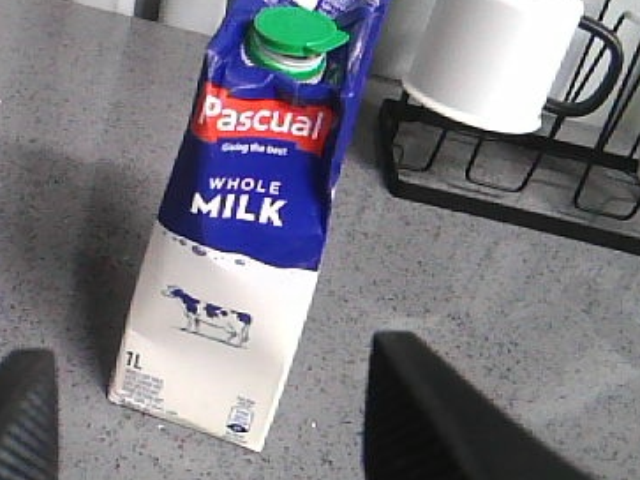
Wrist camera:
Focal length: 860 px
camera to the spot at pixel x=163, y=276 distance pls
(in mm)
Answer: 348 mm.
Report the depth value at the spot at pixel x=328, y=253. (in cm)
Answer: 54.4 cm.
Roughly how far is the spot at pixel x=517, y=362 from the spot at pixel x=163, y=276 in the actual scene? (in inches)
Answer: 9.7 in.
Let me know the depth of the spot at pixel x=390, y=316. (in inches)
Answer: 20.1 in.
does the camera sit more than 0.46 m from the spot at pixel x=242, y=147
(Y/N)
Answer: N.
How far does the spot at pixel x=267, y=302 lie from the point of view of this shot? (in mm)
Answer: 349 mm.
